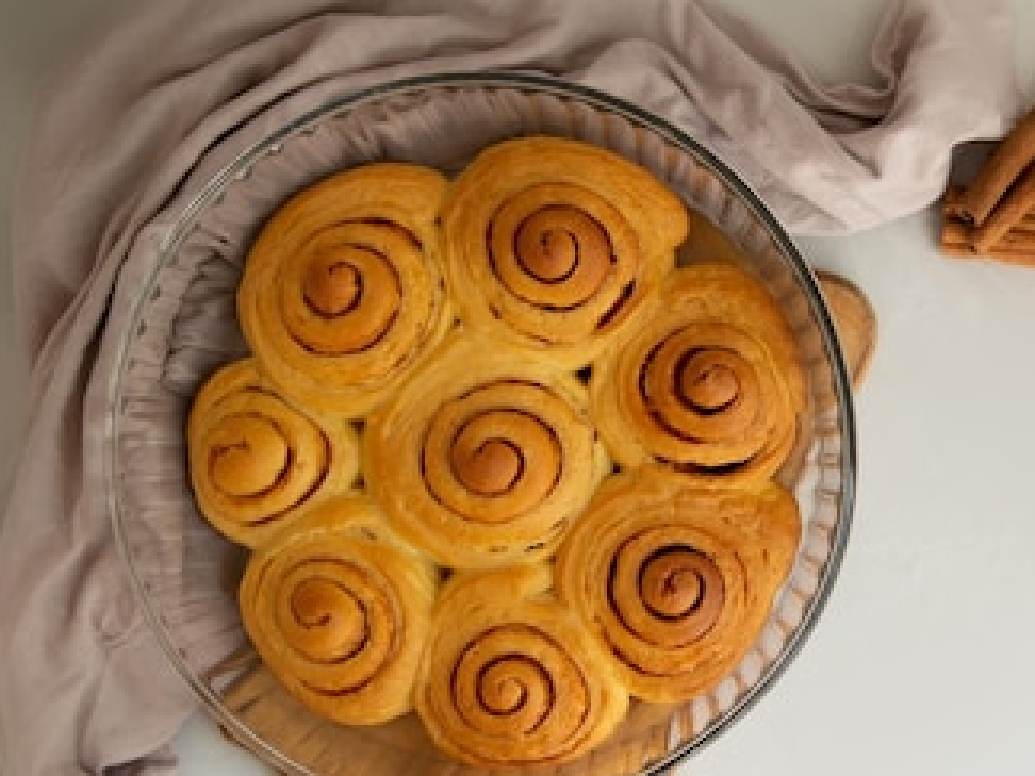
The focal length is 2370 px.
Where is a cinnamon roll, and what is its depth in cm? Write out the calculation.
Location: (346, 285)
Endpoints: (301, 400), (397, 164)
Apparent size = √((397 - 301)² + (400 - 164)²) = 255 px
Real size ≈ 8.9 cm
Depth = focal length × real size / apparent size = 2370 × 8.9 / 255 = 82.7 cm
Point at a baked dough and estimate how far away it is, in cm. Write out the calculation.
Location: (503, 451)
Endpoints: (426, 170), (579, 752)
Apparent size = √((579 - 426)² + (752 - 170)²) = 602 px
Real size ≈ 21.1 cm
Depth = focal length × real size / apparent size = 2370 × 21.1 / 602 = 83.1 cm
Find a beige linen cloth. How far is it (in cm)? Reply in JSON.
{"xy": [301, 55], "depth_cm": 88.6}
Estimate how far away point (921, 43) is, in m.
0.928
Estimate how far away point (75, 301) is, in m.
0.892
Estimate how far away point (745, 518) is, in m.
0.841
